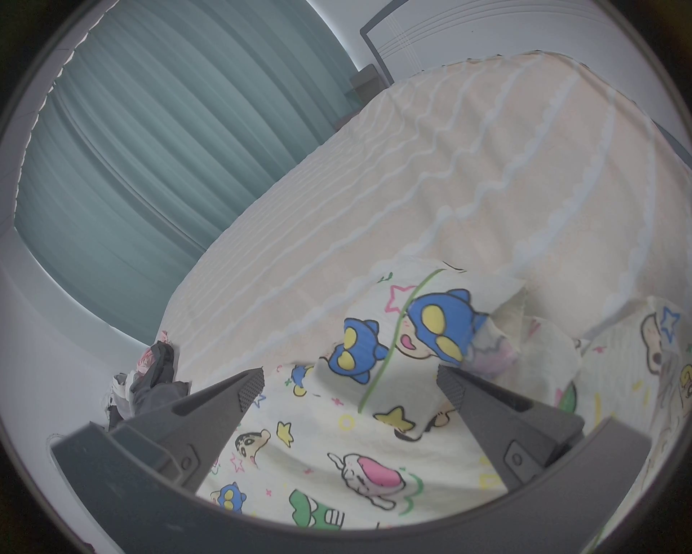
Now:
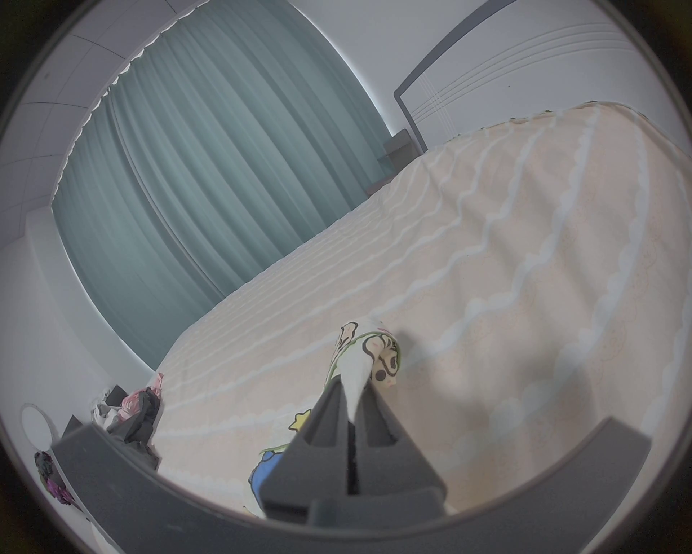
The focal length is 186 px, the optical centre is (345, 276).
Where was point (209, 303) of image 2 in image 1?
[192, 260]
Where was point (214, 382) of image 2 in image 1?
[228, 296]
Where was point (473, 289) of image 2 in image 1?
[423, 170]
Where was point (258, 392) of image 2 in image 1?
[276, 275]
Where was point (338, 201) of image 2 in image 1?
[307, 137]
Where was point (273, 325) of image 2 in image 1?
[272, 237]
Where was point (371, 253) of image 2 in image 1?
[348, 168]
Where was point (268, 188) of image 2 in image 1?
[234, 133]
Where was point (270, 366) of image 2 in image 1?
[280, 257]
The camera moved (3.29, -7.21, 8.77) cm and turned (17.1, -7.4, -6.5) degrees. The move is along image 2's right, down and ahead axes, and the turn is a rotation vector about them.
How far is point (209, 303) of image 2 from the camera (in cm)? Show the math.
In image 1: (192, 260)
Lens distortion: too large to triangulate
Estimated depth ≈ 129.2 cm
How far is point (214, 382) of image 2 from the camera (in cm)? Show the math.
In image 1: (228, 296)
Lens distortion: too large to triangulate
Estimated depth ≈ 27.6 cm
